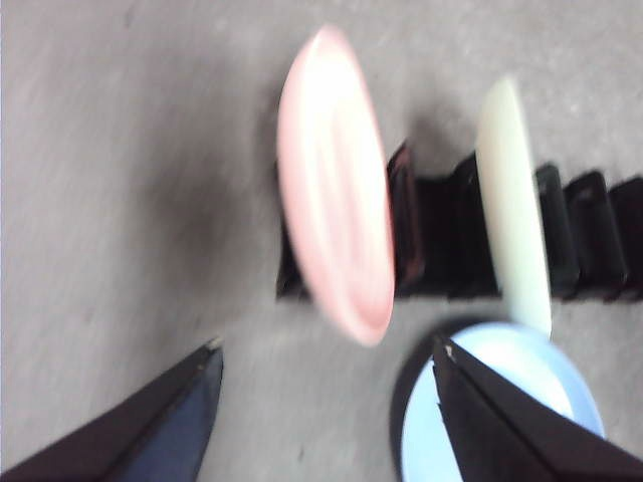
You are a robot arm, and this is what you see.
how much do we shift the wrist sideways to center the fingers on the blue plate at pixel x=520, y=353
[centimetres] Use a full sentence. Taken left-right from the claw, the blue plate is located 17.2 centimeters right.
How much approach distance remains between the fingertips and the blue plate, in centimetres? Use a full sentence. Projected onto the approach axis, the distance from the fingertips to the blue plate comes to 24.6 centimeters.
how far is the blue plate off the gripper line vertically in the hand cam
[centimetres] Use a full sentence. The TCP, moving up or down in the tool frame to center on the blue plate, needs to go 16.9 centimeters down.
